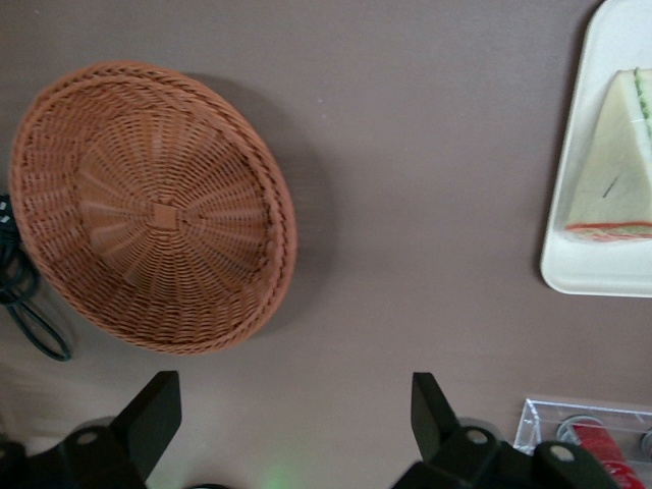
- depth of the surface at (53, 18): 37.3 centimeters
- d(the surface at (418, 147), the surface at (626, 380)): 34.7 centimeters
- the surface at (626, 380) camera range: 43.2 centimeters
- point-to-point distance the surface at (53, 18)–the surface at (85, 393): 47.2 centimeters
- farther one between the surface at (85, 393) and the surface at (285, 287): the surface at (85, 393)
